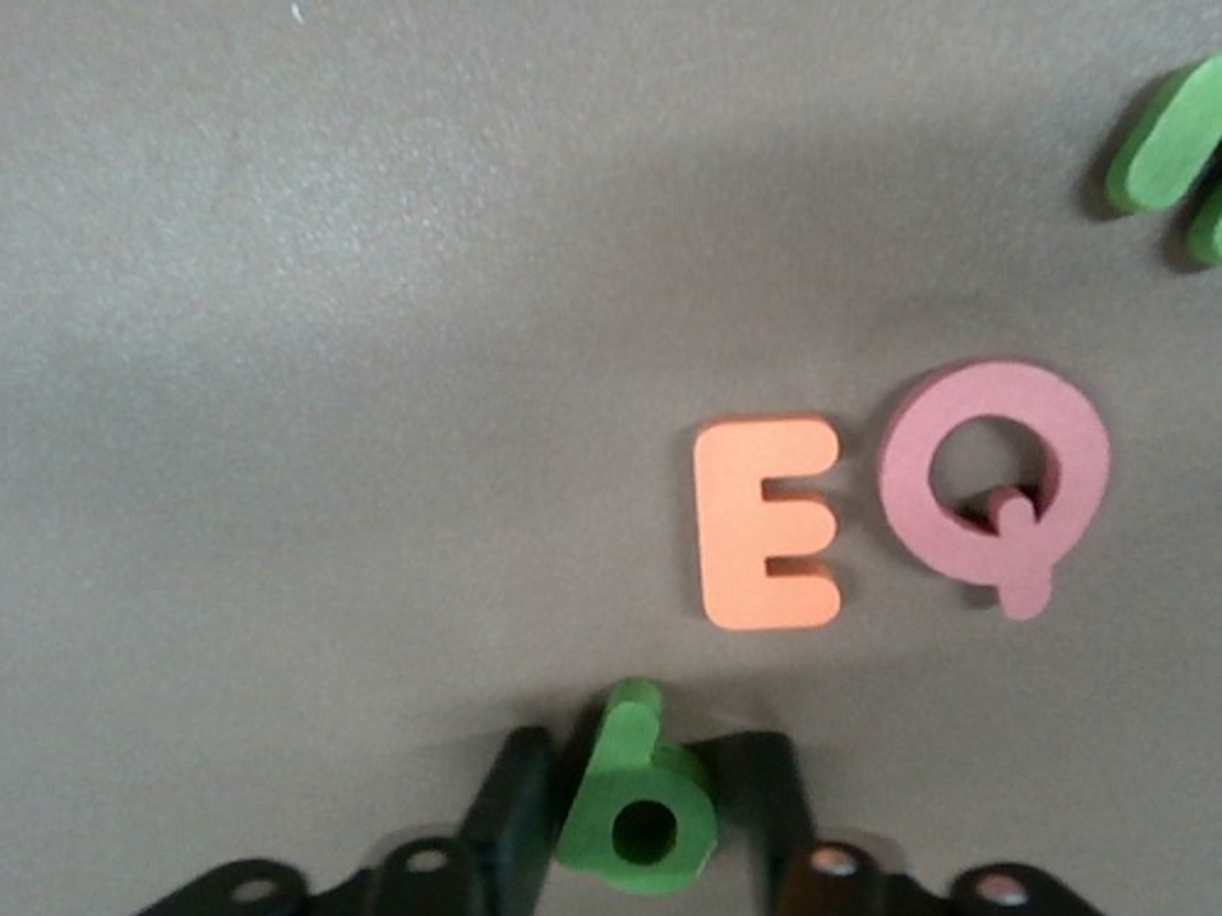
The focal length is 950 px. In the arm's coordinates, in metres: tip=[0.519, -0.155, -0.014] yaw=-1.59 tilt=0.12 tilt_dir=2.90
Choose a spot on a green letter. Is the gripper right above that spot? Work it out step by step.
Green letter: at (640, 807)
Where the gripper would land: (648, 820)
Gap right in the picture ≈ 0.000 m
Gap up in the picture ≈ 0.008 m
Picture right, in the arm's axes = (cos(yaw), sin(yaw)) = (cos(-1.59), sin(-1.59)) = (-0.019, -1.000)
Picture up, in the arm's axes = (-sin(yaw), cos(yaw)) = (1.000, -0.019)
Move = gap right * picture right + gap up * picture up = 0.000 * (-0.019, -1.000) + 0.008 * (1.000, -0.019) = (0.008, 0.000) m
New position = tip + move = (0.519, -0.155) + (0.008, 0.000) = (0.527, -0.155) m
Length of the move = sqrt(0.008^2 + 0.000^2) = 0.008 m
Lined up (within 0.02 m)? 0.008 < 0.02, so yes
